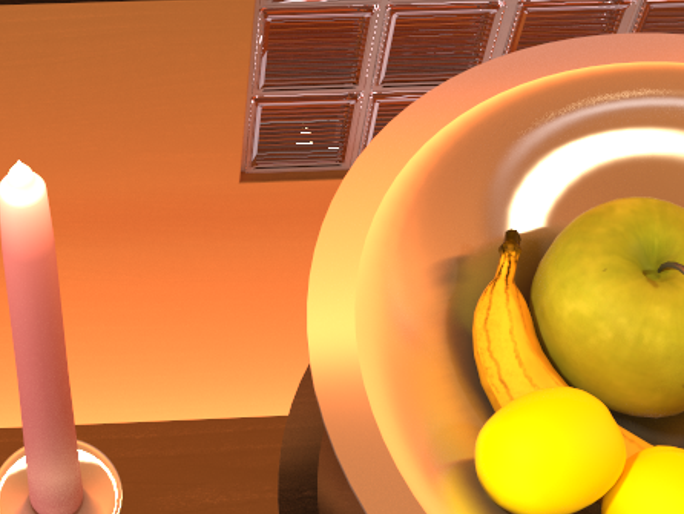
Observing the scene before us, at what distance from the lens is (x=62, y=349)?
1.10 ft

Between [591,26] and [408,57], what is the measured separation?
10 cm

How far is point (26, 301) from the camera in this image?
31 cm

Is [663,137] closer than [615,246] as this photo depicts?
No

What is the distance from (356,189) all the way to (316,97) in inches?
5.5

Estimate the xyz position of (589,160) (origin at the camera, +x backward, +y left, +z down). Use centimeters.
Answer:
(-62, -11, -4)

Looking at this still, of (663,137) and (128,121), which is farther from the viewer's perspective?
(128,121)

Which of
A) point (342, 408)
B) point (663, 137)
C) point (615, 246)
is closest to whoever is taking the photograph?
point (342, 408)

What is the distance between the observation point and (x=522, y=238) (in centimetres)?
60

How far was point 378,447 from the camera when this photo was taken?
1.64 ft

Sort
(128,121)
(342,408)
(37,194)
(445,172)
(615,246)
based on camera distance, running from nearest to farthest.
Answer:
(37,194) < (342,408) < (615,246) < (445,172) < (128,121)

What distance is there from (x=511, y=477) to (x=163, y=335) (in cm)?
18

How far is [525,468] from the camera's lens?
485 mm

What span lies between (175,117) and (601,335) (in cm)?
25

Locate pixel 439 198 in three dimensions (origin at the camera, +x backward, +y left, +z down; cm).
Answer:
(-58, -4, -2)

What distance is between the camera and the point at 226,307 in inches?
24.2

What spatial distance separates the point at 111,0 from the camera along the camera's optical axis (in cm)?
72

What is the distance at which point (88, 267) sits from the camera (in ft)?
2.03

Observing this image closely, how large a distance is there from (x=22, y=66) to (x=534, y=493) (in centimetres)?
36

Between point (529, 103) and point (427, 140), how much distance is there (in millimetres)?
54

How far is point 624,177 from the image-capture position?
0.62 metres

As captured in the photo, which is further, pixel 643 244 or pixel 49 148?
pixel 49 148

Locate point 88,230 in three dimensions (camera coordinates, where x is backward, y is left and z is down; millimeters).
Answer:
(-631, 119, -12)
